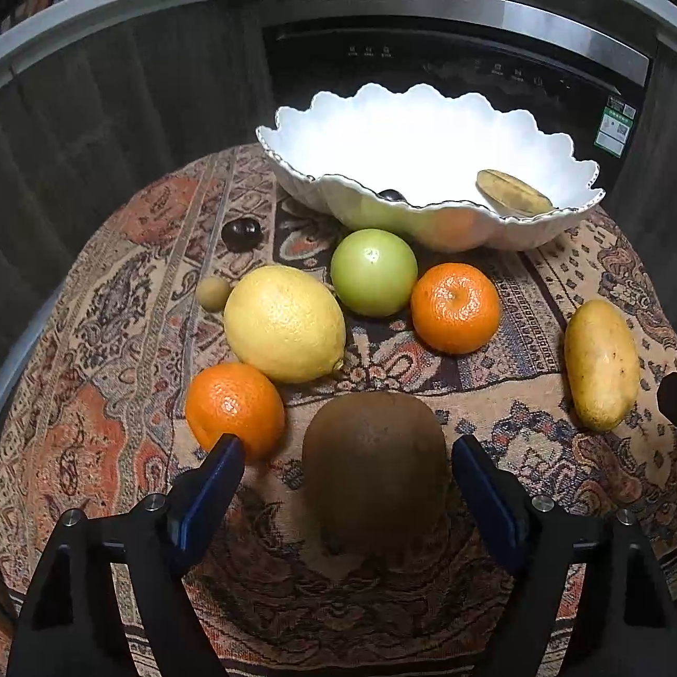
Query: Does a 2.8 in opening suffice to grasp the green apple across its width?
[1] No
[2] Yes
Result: [2]
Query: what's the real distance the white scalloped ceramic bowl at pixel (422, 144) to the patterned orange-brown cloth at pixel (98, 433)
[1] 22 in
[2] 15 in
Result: [2]
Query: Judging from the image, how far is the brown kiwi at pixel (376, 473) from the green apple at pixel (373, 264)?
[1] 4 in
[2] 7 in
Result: [1]
